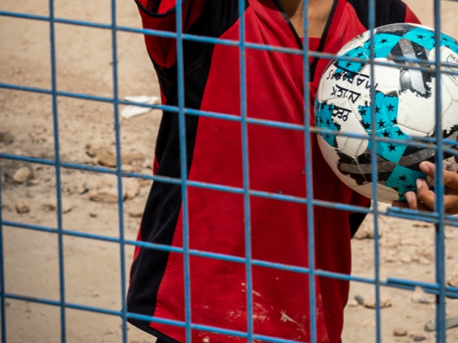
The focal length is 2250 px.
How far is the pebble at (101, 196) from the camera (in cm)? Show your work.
Edges: (88, 194), (117, 194)
True size ≈ 11.8 cm
Size in pixels = 117 - 88 = 29 px
Distance from the camera = focal length × true size / size in pixels = 2250 × 11.8 / 29 = 915.5 cm
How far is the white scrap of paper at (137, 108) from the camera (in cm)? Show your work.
Edges: (123, 105), (158, 103)
True size ≈ 16.0 cm
Size in pixels = √((158 - 123)² + (105 - 103)²) = 35 px
Distance from the camera = focal length × true size / size in pixels = 2250 × 16.0 / 35 = 1028.6 cm
